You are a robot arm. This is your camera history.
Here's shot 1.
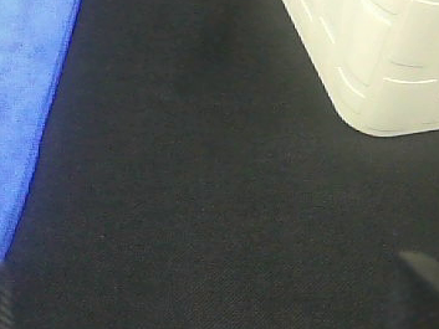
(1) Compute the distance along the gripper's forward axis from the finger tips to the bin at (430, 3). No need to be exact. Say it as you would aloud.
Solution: twenty-five centimetres
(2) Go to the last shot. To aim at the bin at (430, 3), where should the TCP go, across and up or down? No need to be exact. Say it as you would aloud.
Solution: right fourteen centimetres and up two centimetres
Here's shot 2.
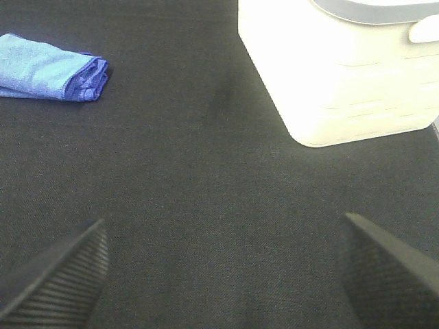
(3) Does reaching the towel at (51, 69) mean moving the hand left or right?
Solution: left
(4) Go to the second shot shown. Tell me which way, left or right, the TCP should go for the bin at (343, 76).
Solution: right
